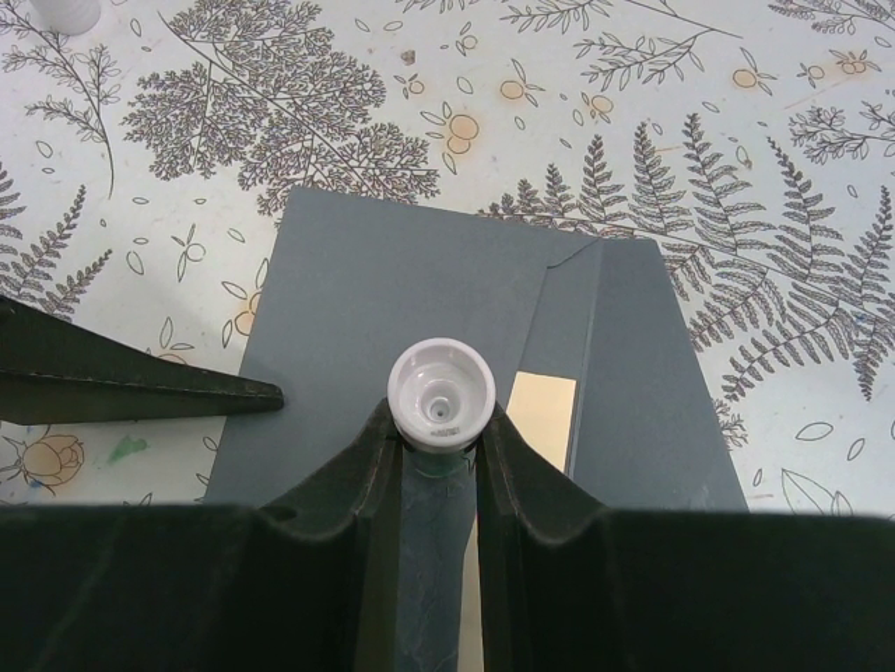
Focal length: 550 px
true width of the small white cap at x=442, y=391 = 0.7 inches
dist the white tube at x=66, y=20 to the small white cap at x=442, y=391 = 8.7 inches
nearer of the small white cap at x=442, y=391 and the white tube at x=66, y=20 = the small white cap
